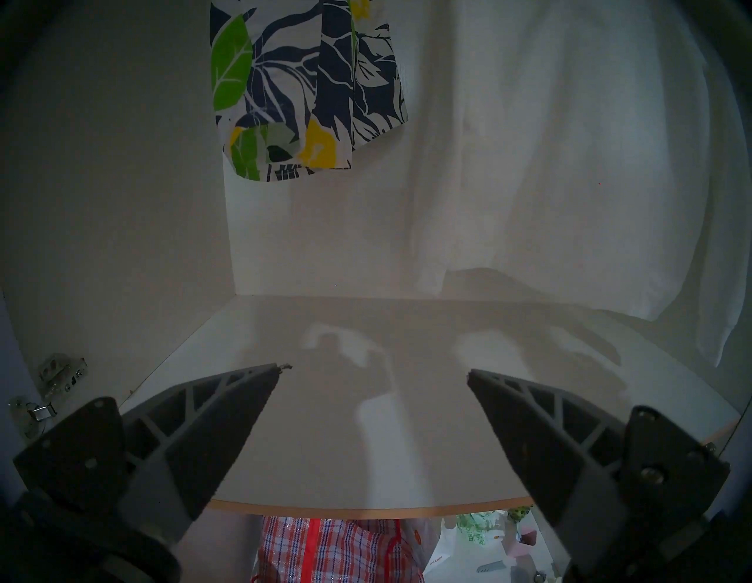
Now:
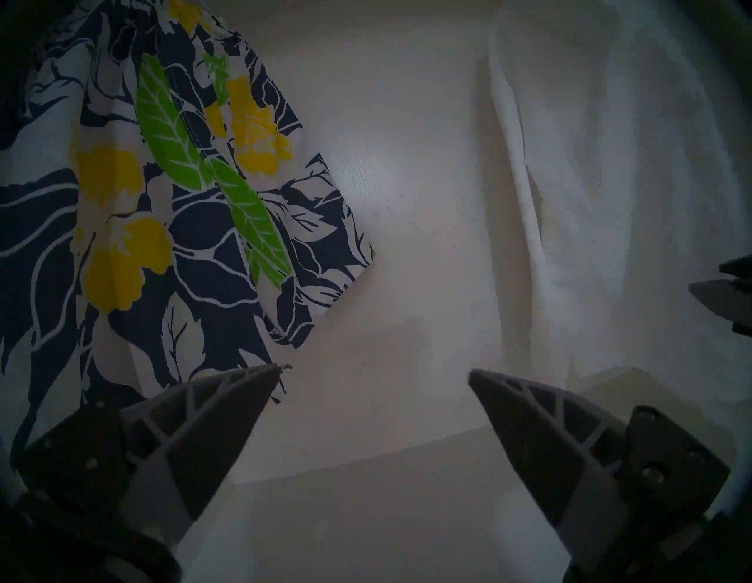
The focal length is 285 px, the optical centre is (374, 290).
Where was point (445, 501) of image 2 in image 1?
[410, 328]
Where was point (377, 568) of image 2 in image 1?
[353, 353]
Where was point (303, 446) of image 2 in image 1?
[300, 274]
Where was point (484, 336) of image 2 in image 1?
[472, 222]
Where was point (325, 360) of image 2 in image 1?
[339, 203]
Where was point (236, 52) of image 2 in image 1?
out of view
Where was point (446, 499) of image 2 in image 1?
[411, 327]
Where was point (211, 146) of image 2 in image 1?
out of view
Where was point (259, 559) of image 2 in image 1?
[250, 341]
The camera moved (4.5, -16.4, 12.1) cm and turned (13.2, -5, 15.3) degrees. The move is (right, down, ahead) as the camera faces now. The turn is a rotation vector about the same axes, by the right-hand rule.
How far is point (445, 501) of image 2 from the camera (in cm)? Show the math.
In image 1: (410, 328)
Lens distortion: too large to triangulate
Depth by eye ≈ 42.1 cm
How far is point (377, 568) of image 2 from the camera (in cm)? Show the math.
In image 1: (353, 353)
Lens distortion: too large to triangulate
Depth by eye ≈ 32.7 cm
